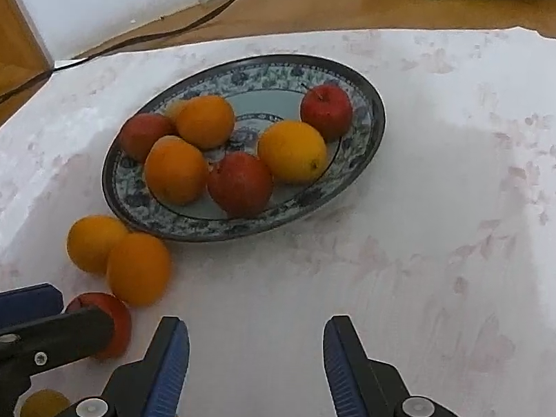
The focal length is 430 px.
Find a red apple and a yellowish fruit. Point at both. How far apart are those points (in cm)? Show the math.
Red apple: at (324, 108), depth ≈ 22.5 cm
Yellowish fruit: at (293, 149), depth ≈ 20.6 cm
Offset across the image ≈ 3.2 cm
Depth offset = 22.5 - 20.6 = 1.9 cm
Total distance = sqrt(offset across the image^2 + depth offset^2) = sqrt(3.2^2 + 1.9^2) = 3.7 cm
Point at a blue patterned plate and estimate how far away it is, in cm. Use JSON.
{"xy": [266, 90], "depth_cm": 29.6}
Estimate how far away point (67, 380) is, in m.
0.182
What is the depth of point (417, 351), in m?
0.156
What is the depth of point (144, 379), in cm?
8.8
